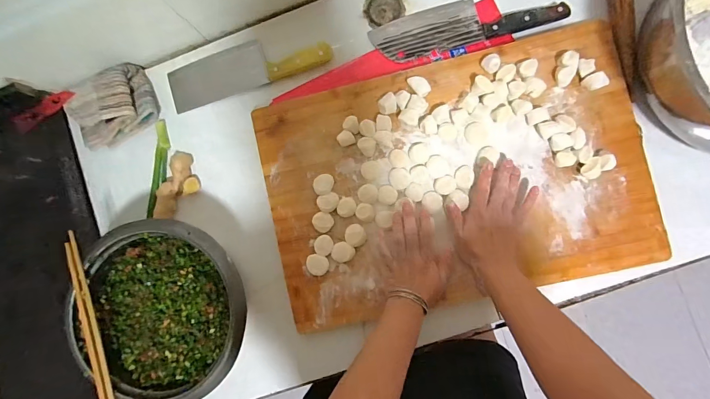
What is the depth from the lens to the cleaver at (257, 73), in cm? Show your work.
Edges: (171, 94), (327, 43)
Real size parallel to the image plane ~ 28.0 cm
Size in pixels = sqrt((327 - 171)**2 + (94 - 43)**2) = 164 px
Focal length ~ 350 px
Distance = focal length * real size / size in pixels = 350 * 28.0 / 164 = 59.8 cm
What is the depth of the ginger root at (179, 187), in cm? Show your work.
Edges: (189, 153), (162, 218)
Real size parallel to the image plane ~ 12.2 cm
Size in pixels = sqrt((189 - 162)**2 + (218 - 153)**2) = 70 px
Distance = focal length * real size / size in pixels = 350 * 12.2 / 70 = 61.0 cm
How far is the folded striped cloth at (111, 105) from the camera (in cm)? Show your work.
Edges: (77, 125), (152, 83)
Real size parallel to the image plane ~ 14.7 cm
Size in pixels = sqrt((152 - 77)**2 + (125 - 83)**2) = 86 px
Distance = focal length * real size / size in pixels = 350 * 14.7 / 86 = 59.8 cm
